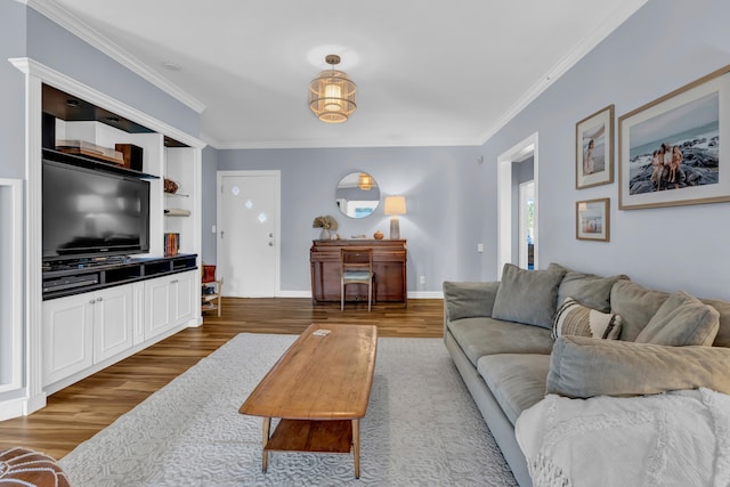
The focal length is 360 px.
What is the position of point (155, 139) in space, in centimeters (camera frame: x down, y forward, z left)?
(-102, 351, 206)

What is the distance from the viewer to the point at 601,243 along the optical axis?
255cm

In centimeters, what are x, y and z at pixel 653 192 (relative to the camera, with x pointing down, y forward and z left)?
(-29, 203, -164)

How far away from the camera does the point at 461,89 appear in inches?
145

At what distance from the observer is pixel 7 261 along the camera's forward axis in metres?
2.07

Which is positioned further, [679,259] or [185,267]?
[185,267]

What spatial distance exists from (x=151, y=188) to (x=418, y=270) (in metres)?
3.80

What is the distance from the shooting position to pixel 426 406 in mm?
2195

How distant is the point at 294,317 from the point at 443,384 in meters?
2.46

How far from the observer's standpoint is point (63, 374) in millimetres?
2375

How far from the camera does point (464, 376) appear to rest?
2287 millimetres

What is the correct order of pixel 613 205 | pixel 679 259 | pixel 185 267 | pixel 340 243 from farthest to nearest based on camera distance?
1. pixel 340 243
2. pixel 185 267
3. pixel 613 205
4. pixel 679 259

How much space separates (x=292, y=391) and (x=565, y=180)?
277cm

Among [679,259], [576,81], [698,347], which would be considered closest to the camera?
[698,347]

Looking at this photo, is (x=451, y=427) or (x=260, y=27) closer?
(x=451, y=427)

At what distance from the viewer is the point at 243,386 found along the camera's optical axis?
250 centimetres

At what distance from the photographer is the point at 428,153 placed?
566 cm

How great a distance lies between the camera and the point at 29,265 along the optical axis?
2.14 metres

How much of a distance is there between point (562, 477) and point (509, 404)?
52 centimetres

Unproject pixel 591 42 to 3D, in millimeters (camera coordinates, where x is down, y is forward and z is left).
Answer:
(-1472, 2613, -1660)

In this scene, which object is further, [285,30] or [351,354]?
[285,30]

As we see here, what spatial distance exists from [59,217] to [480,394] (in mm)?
2981

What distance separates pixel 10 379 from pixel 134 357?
100cm
